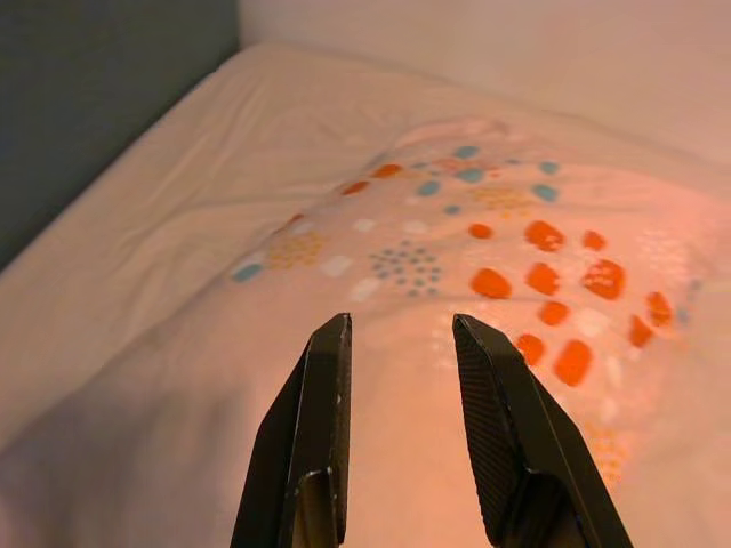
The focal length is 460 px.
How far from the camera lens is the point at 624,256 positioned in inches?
15.55

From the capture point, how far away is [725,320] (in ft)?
1.82

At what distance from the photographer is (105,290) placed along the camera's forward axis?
508 mm

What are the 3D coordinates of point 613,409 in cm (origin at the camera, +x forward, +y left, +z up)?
(32.9, -17.9, -9.8)

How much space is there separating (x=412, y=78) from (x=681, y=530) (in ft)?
2.54

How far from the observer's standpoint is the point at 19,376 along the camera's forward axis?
1.416 feet

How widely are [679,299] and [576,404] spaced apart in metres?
0.17

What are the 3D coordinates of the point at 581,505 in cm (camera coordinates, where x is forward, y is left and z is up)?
(6.4, -3.0, -3.2)

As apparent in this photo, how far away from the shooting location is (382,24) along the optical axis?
0.83 metres

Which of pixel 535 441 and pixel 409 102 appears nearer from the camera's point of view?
pixel 535 441

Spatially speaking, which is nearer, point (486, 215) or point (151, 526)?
point (151, 526)

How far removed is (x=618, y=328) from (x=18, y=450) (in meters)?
0.46

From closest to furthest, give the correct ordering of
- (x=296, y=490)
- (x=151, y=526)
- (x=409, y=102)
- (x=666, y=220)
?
(x=296, y=490) → (x=151, y=526) → (x=666, y=220) → (x=409, y=102)

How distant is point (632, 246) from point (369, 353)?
0.26 meters

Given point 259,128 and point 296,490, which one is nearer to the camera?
point 296,490

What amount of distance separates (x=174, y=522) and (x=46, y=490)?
0.390 feet

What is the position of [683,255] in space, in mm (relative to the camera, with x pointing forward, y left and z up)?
(424, -295, 15)

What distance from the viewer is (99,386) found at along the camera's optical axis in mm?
340

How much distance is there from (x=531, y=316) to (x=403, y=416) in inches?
4.90

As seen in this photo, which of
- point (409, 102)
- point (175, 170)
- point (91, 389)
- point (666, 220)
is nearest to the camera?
point (91, 389)

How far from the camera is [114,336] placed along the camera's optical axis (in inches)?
18.59

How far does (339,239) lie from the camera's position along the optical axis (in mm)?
389

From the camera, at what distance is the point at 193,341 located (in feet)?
1.10
